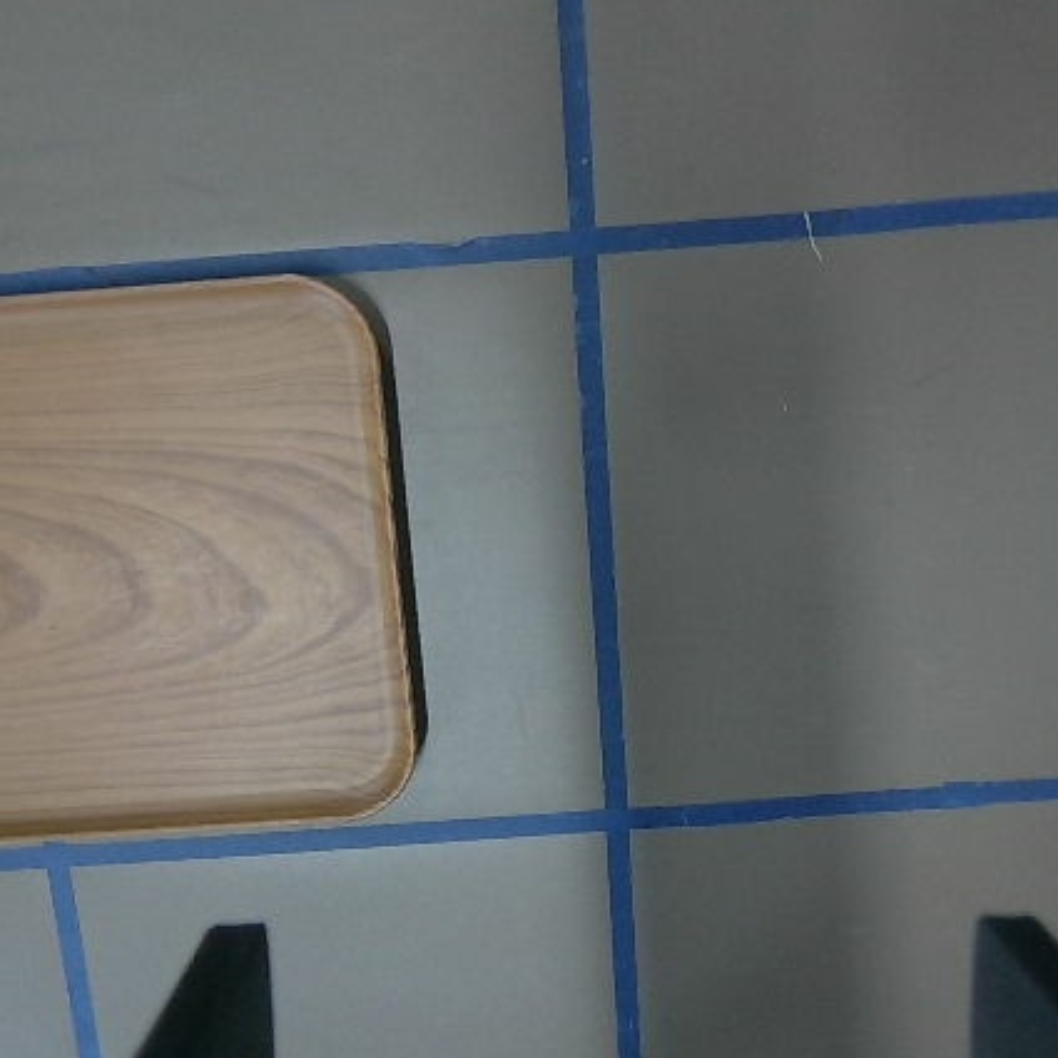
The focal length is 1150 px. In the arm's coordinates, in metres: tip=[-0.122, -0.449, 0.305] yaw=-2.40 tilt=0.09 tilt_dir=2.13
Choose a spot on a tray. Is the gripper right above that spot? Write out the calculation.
Tray: pixel (65, 548)
Spot straight below the gripper: (568, 524)
Offset right in the picture ≈ -0.204 m
Offset up in the picture ≈ -0.008 m
Picture right, in the arm's axes = (cos(yaw), sin(yaw)) = (cos(-2.40), sin(-2.40)) = (-0.737, -0.675)
Picture up, in the arm's axes = (-sin(yaw), cos(yaw)) = (0.675, -0.737)
Move = offset right · picture right + offset up · picture up = -0.204 · (-0.737, -0.675) + (-0.008) · (0.675, -0.737) = (0.145, 0.144) m
Goal = tip + move = (-0.122, -0.449) + (0.145, 0.144) = (0.023, -0.305) m
Length of the move = √(0.145² + 0.144²) = 0.204 m
Lined up (within 0.02 m)? 0.204 ≥ 0.02, so no
